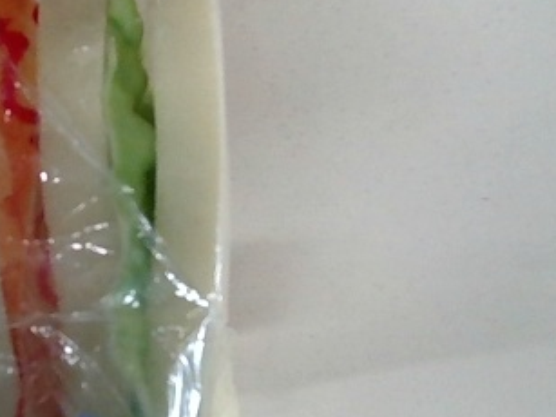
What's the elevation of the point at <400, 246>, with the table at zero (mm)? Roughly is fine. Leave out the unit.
0
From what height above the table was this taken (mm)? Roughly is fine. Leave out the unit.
174
